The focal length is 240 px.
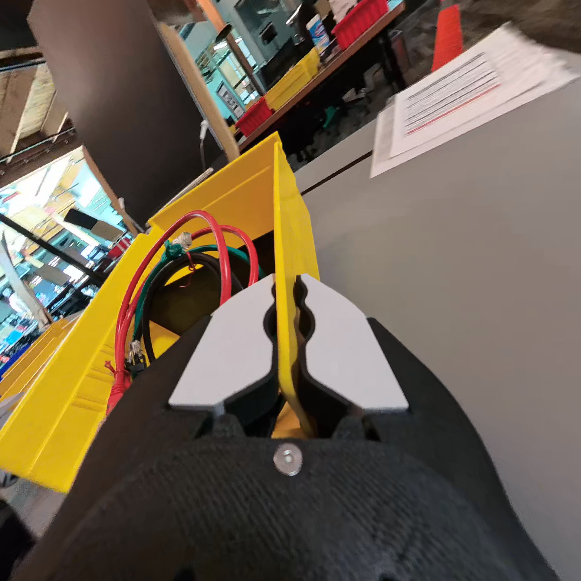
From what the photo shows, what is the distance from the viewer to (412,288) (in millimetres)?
213

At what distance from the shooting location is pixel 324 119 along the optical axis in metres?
2.22

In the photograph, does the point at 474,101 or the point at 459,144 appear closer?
the point at 459,144

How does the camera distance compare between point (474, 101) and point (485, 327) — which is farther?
point (474, 101)

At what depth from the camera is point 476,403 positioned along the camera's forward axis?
141mm

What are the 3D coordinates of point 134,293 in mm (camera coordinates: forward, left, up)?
(256, 164, -3)

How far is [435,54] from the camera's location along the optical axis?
2.09m

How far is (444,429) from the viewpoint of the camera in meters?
0.06

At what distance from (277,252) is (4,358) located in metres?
6.90

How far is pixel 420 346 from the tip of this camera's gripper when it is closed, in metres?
0.11

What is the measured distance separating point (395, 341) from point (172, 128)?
0.48 m

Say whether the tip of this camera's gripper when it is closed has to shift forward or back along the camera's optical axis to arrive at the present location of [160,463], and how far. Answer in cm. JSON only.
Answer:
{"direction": "back", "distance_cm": 9.6}

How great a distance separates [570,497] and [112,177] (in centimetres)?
69.8

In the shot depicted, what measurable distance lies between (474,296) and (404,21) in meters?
7.29

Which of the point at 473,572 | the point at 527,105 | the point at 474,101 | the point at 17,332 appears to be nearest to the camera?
the point at 473,572

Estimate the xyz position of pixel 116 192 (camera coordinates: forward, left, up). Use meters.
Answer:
(0.508, 0.363, 0.205)

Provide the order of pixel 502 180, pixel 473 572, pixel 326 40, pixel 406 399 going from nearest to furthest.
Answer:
pixel 473 572 → pixel 406 399 → pixel 502 180 → pixel 326 40

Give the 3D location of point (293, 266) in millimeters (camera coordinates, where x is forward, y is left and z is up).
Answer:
(141, -2, 14)

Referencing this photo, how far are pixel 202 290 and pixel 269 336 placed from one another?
0.534 feet

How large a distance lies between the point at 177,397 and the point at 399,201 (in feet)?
1.05

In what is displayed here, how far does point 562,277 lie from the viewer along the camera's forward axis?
0.15 meters

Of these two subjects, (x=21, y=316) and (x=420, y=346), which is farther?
(x=21, y=316)

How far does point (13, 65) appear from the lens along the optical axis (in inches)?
126.09

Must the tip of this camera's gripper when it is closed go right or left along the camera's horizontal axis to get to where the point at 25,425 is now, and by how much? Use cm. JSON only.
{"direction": "left", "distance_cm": 17.7}

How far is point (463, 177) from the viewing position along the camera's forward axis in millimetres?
260

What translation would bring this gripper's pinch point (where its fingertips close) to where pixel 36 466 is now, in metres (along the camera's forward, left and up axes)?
(0.014, 0.166, -0.122)

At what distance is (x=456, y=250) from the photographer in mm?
211
